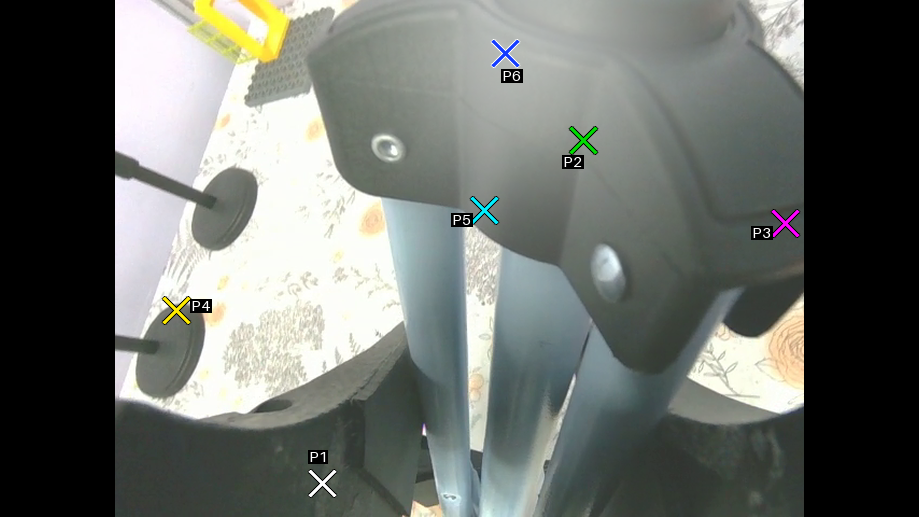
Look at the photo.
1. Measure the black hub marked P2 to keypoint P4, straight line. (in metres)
0.647
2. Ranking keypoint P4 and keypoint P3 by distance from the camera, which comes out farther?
keypoint P4
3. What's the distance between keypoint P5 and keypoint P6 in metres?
0.021
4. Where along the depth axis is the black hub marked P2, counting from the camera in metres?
0.050
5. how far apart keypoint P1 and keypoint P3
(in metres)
0.062
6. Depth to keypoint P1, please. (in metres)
0.062
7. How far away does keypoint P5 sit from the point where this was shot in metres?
0.063
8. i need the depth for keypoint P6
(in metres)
0.049
